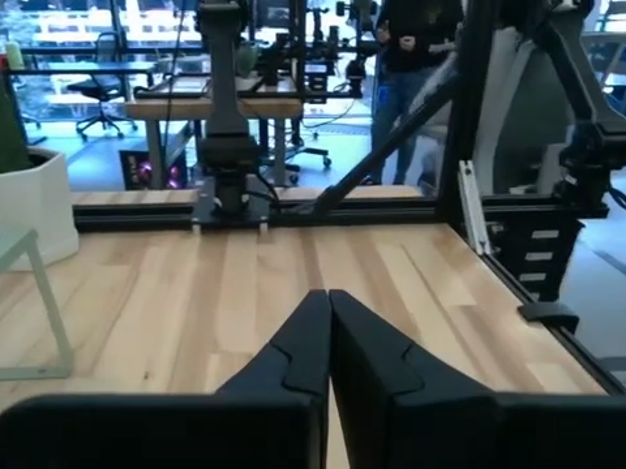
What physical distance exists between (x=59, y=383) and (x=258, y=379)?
0.425m

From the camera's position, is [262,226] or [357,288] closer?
[357,288]

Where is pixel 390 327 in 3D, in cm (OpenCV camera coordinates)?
(1.5, 1.8, 8.2)

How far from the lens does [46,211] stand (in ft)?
1.816

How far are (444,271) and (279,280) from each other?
0.754 feet

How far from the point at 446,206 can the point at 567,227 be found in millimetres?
223

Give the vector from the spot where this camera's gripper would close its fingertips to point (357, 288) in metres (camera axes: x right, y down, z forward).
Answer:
(0.054, 0.051, 0.446)

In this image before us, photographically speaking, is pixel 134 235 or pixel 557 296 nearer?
pixel 134 235

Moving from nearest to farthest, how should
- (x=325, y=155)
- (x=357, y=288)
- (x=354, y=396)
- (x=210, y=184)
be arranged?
(x=354, y=396), (x=357, y=288), (x=210, y=184), (x=325, y=155)

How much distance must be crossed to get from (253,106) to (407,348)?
2.049 metres

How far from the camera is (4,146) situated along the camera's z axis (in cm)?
52.9

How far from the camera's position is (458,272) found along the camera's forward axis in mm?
596

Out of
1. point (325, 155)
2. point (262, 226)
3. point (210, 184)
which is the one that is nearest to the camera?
point (262, 226)

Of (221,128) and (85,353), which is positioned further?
(221,128)

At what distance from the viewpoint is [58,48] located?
4.303 metres

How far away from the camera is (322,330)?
8.0cm

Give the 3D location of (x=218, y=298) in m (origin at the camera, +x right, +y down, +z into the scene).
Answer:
(-0.120, 0.082, 0.527)

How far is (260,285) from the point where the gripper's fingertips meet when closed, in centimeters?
45.7

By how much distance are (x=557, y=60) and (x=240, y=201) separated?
2.033 feet

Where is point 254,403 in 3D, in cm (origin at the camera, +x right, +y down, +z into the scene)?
(-0.5, 1.4, 3.4)

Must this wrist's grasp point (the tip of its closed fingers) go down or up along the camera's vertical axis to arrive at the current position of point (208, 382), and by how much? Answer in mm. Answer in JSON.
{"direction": "down", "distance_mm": 123}

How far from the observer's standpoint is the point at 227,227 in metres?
0.705

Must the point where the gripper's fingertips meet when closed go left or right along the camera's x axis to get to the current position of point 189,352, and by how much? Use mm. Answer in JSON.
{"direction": "left", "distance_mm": 135}

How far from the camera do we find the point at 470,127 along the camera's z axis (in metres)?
0.683

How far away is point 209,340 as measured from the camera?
1.490ft

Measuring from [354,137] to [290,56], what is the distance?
2.123 meters

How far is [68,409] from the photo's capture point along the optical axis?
33 millimetres
